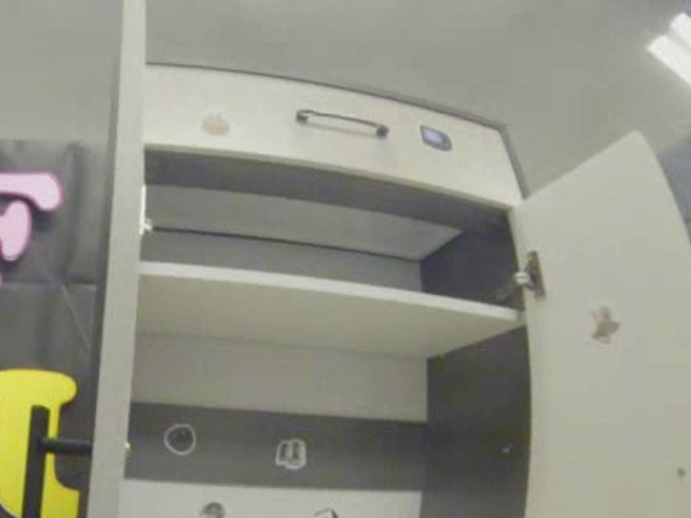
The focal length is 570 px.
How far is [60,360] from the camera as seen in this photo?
780mm

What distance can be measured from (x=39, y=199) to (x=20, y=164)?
0.101 meters

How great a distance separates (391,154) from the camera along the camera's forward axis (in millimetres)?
610

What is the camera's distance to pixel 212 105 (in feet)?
1.791

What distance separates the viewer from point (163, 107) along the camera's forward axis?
52.3 cm

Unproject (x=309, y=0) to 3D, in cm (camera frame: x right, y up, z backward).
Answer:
(0.9, 100.1, -177.1)

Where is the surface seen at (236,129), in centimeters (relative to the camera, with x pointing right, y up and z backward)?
(-9.6, 14.6, -54.4)

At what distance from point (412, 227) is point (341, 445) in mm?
346

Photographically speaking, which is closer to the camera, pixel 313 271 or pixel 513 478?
pixel 513 478

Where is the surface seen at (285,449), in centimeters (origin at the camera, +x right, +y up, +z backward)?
(-6.8, -27.0, -67.4)

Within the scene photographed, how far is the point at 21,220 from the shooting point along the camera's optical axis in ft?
2.802

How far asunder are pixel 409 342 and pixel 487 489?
9.05 inches

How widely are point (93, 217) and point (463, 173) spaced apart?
0.647 m

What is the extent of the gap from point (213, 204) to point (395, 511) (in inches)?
20.95

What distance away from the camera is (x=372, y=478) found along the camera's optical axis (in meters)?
0.730

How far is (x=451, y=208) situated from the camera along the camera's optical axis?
0.673 metres

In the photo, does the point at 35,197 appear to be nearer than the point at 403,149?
No

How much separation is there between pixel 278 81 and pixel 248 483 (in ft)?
1.754

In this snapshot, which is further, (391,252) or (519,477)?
(391,252)

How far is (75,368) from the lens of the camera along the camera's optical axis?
78.6cm

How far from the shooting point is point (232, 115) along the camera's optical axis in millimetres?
550
